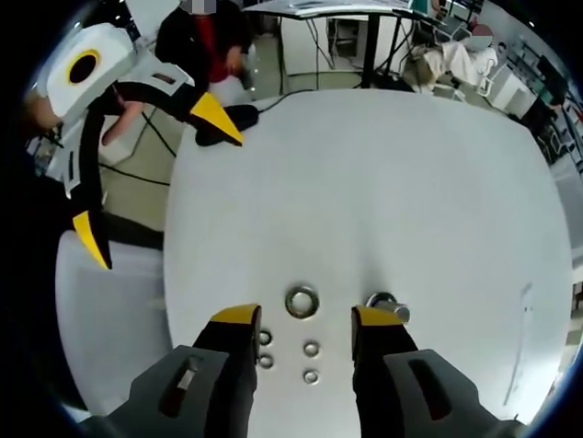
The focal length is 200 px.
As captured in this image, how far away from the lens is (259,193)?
237 mm

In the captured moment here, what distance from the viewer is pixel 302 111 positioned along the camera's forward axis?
27.8 centimetres

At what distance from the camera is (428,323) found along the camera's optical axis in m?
0.16

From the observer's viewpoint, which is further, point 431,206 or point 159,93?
point 431,206

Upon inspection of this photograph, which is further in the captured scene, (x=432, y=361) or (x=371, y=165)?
(x=371, y=165)

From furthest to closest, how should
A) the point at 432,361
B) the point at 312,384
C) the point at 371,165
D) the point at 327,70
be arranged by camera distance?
1. the point at 327,70
2. the point at 371,165
3. the point at 312,384
4. the point at 432,361

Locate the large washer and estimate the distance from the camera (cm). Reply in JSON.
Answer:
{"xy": [302, 300], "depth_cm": 19.0}

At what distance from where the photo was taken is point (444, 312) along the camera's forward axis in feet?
0.53

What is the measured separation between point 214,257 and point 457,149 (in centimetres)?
41.2

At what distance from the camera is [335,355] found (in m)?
0.17

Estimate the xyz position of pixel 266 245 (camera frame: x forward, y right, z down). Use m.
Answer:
(0.215, -0.028, 0.029)

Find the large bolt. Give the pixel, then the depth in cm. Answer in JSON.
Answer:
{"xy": [387, 305], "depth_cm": 14.3}

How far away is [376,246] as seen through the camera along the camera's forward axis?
200mm

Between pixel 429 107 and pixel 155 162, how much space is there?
174.1cm

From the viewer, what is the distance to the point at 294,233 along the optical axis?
0.707 ft

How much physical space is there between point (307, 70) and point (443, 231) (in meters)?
1.79

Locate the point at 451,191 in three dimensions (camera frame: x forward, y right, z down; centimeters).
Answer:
(20.8, 22.9, -4.0)

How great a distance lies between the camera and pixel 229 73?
27.81 inches

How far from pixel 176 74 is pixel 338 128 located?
22.5 cm
